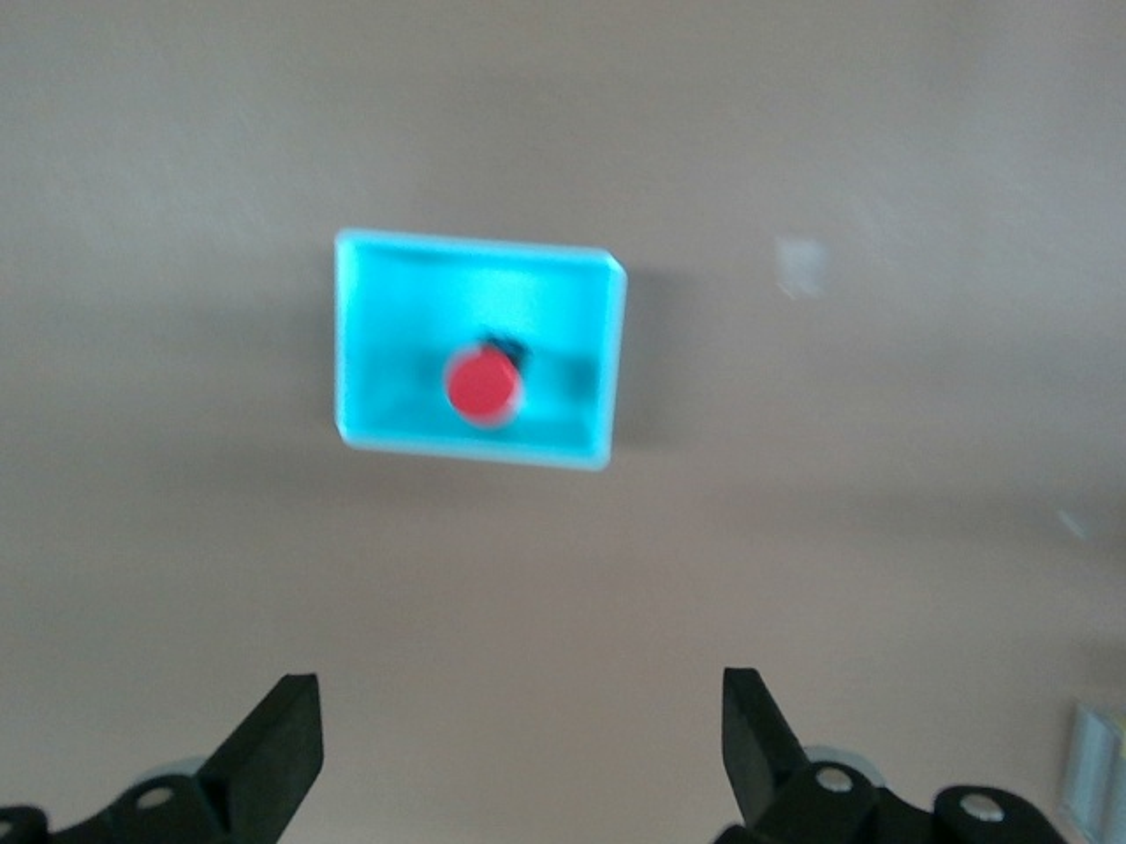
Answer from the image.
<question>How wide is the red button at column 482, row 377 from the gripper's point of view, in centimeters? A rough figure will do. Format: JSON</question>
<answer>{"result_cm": 4}</answer>
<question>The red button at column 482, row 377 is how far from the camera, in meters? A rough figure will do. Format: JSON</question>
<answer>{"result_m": 0.35}</answer>
